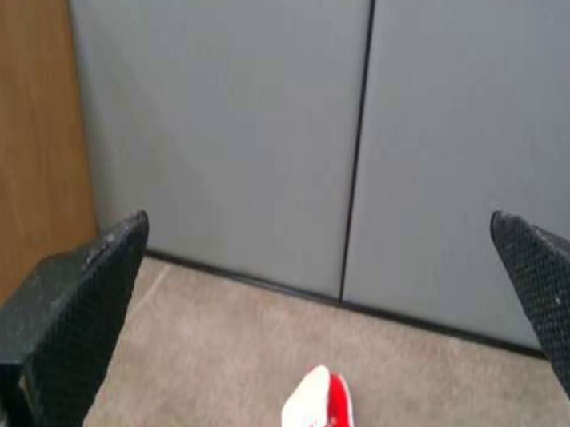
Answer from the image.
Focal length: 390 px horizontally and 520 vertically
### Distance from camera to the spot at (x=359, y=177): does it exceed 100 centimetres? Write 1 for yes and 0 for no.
0

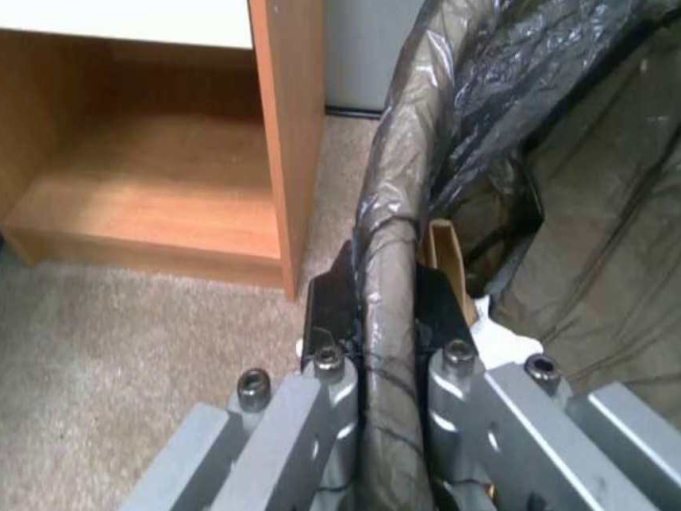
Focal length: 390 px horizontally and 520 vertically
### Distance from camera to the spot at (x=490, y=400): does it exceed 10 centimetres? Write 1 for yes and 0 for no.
0

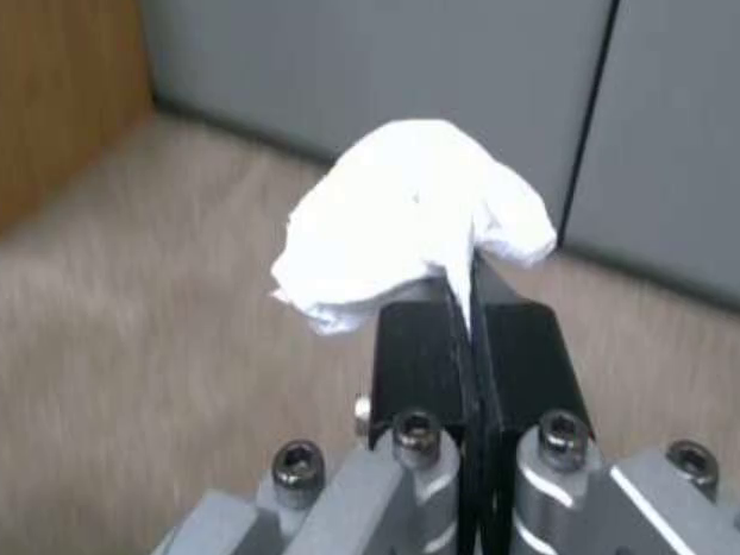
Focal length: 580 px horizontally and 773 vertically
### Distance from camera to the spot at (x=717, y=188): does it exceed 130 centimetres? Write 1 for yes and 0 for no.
0

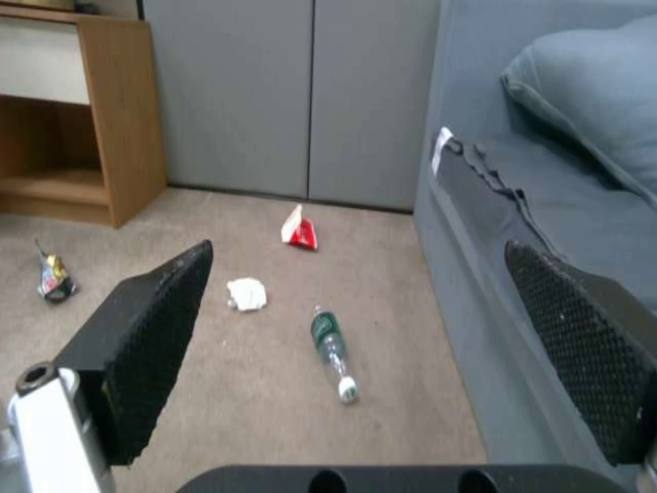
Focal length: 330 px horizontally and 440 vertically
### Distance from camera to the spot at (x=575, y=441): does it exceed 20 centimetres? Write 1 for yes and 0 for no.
1

